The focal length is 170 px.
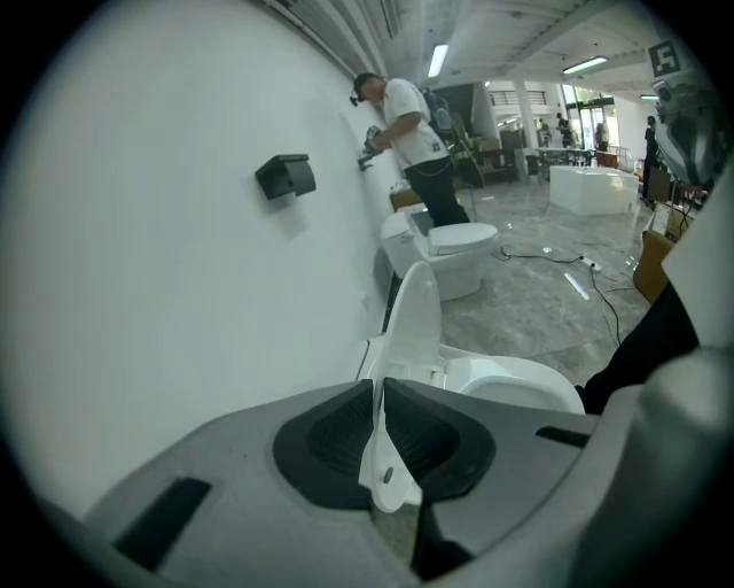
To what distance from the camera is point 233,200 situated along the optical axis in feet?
1.13

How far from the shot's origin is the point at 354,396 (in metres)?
0.09

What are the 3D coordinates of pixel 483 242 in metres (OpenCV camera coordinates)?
(0.652, -0.306, 0.908)

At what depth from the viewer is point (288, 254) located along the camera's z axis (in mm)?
518

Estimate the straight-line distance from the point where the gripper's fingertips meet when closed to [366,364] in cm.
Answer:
26.7

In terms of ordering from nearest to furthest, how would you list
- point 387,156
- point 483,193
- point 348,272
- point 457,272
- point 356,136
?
point 348,272 → point 457,272 → point 356,136 → point 387,156 → point 483,193

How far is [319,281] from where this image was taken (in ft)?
2.12

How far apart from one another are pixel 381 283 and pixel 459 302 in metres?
0.59

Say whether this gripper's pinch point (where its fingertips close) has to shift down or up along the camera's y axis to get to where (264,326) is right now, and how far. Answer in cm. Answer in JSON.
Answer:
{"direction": "down", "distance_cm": 3.0}

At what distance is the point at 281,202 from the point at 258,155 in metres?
0.18

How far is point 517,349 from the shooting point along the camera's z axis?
76.8 cm

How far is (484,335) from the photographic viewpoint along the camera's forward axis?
36.12 inches

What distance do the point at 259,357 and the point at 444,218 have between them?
4.563 ft

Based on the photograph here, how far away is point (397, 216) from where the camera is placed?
1.06 m

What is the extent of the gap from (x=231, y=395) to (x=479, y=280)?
1.47 m

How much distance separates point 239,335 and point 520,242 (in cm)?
221.5

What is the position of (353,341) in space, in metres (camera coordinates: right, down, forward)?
(-0.093, 0.226, 0.811)

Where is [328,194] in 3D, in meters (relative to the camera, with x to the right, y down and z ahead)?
(-0.223, -0.499, 0.783)

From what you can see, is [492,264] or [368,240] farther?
[492,264]

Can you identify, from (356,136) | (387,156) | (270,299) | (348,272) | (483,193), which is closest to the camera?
(270,299)

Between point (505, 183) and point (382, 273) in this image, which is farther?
point (505, 183)

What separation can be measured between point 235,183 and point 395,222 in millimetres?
850

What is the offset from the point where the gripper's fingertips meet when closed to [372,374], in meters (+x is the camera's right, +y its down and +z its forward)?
(-0.010, 0.114, 0.231)

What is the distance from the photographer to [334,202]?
2.698 feet

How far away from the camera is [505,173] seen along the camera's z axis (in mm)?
3017

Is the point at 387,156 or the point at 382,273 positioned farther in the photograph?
the point at 387,156

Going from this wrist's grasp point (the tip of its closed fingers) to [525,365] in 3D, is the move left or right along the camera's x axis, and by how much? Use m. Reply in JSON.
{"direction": "right", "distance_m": 0.412}
